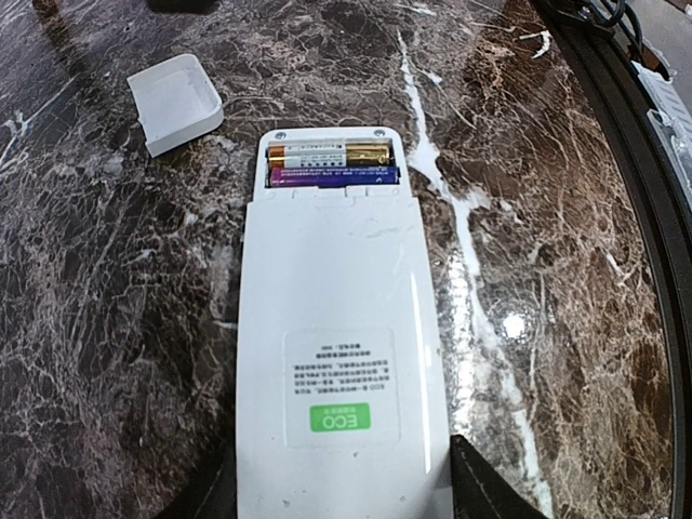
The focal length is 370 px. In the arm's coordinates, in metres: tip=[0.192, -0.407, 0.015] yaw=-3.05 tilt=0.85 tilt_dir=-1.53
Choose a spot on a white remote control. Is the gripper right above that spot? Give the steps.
White remote control: at (330, 357)
Going straight down, the gripper lands at: (346, 457)
Gap right in the picture ≈ -0.005 m
Gap up in the picture ≈ 0.028 m
Picture right, in the arm's axes = (cos(yaw), sin(yaw)) = (cos(-3.05), sin(-3.05)) = (-0.996, -0.091)
Picture up, in the arm's axes = (-sin(yaw), cos(yaw)) = (0.091, -0.996)
Move = gap right × picture right + gap up × picture up = -0.005 × (-0.996, -0.091) + 0.028 × (0.091, -0.996) = (0.008, -0.027) m
New position = tip + move = (0.192, -0.407) + (0.008, -0.027) = (0.200, -0.434) m
Length of the move = √(0.008² + (-0.027)²) = 0.028 m
Lined up (within 0.02 m)? 0.028 ≥ 0.02, so no
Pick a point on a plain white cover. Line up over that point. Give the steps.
Plain white cover: at (173, 103)
Going straight down, the gripper lands at: (346, 457)
Gap right in the picture ≈ -0.074 m
Gap up in the picture ≈ 0.135 m
Picture right, in the arm's axes = (cos(yaw), sin(yaw)) = (cos(-3.05), sin(-3.05)) = (-0.996, -0.091)
Picture up, in the arm's axes = (-sin(yaw), cos(yaw)) = (0.091, -0.996)
Move = gap right × picture right + gap up × picture up = -0.074 × (-0.996, -0.091) + 0.135 × (0.091, -0.996) = (0.086, -0.128) m
New position = tip + move = (0.192, -0.407) + (0.086, -0.128) = (0.278, -0.535) m
Length of the move = √(0.086² + (-0.128)²) = 0.154 m
Lined up before the move (within 0.02 m)? 0.154 ≥ 0.02, so no
